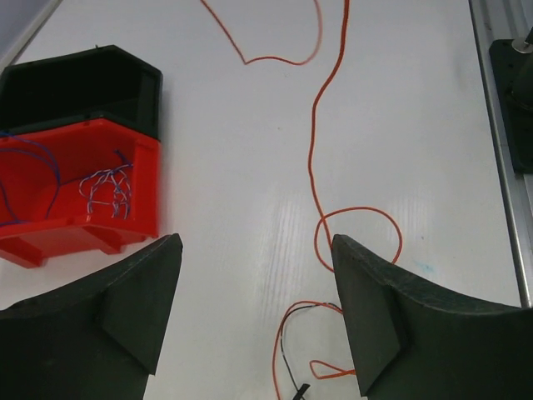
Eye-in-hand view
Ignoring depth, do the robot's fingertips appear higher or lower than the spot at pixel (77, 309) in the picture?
Higher.
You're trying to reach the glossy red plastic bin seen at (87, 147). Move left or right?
Left.
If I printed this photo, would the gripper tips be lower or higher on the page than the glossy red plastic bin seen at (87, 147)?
Lower.
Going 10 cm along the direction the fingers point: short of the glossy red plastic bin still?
Yes.
